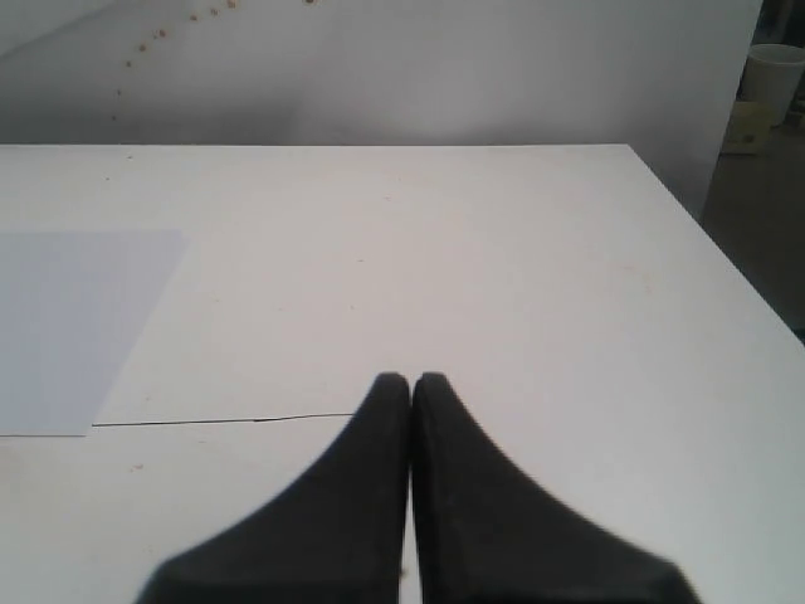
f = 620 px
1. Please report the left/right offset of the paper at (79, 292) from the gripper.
22.6cm left
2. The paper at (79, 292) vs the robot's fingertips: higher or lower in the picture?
higher
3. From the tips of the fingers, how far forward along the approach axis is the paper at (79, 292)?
31.3cm
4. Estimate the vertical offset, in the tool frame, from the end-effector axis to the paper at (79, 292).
9.3cm down
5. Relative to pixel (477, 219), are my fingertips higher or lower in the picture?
lower
